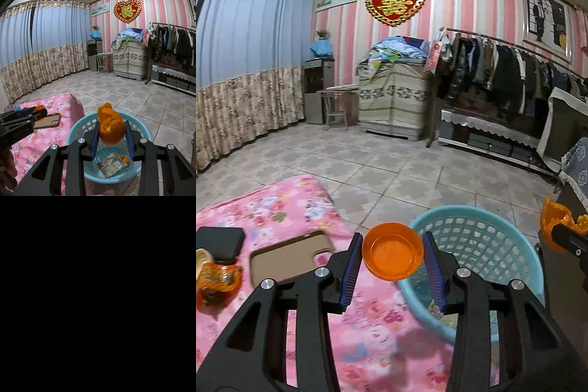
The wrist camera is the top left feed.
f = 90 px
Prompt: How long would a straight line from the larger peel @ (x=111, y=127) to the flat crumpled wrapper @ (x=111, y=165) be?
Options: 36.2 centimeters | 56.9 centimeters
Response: 36.2 centimeters

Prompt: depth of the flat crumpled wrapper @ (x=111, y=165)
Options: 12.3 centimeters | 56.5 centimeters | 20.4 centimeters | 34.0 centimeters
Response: 34.0 centimeters

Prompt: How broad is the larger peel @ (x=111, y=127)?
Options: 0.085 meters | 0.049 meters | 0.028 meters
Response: 0.028 meters

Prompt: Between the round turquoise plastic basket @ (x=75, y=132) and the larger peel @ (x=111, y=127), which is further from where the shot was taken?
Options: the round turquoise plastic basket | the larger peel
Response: the round turquoise plastic basket

